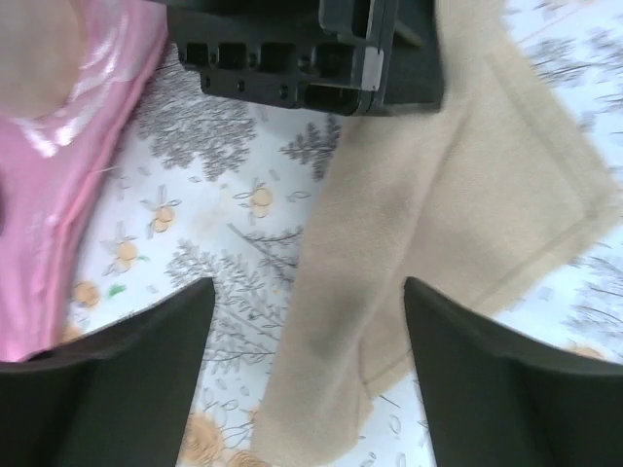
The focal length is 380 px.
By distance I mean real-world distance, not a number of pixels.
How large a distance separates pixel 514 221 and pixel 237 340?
164 millimetres

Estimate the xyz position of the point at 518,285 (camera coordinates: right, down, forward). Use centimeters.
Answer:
(10.2, 2.4, 18.8)

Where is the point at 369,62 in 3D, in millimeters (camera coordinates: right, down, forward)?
(14, -42, 91)

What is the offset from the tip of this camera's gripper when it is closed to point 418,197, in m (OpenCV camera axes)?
(0.051, -0.038, 0.030)

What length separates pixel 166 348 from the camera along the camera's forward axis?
0.333 feet

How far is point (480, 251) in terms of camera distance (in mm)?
189

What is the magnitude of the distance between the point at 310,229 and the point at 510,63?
120 millimetres

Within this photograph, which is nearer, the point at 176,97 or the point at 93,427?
the point at 93,427

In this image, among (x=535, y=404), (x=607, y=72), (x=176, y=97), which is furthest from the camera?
(x=176, y=97)

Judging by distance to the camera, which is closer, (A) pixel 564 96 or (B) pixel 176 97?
(A) pixel 564 96

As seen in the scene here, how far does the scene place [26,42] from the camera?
180 millimetres

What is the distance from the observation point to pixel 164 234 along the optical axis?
0.226 metres

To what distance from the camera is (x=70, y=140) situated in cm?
20.2

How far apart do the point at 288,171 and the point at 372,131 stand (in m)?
0.051

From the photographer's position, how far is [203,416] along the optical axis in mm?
241

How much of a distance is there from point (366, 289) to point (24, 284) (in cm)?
22.2

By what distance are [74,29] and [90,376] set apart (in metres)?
0.204

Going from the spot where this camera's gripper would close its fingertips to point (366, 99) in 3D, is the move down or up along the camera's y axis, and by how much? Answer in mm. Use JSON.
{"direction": "up", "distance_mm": 56}

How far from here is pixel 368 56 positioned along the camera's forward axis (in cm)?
9.0

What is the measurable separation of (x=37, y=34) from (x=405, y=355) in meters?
0.245

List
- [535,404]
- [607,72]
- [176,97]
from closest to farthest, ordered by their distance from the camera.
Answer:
[535,404] → [607,72] → [176,97]

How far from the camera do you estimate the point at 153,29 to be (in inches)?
7.40

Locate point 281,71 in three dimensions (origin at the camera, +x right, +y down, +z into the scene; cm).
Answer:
(-0.8, -4.3, 9.8)

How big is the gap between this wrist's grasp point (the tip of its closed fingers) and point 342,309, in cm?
4.7

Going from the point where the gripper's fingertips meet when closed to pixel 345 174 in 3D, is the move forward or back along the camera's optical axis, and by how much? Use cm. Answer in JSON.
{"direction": "forward", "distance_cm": 3.5}

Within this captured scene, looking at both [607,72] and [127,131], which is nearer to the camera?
[607,72]

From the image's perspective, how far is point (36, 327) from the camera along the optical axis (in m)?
0.246
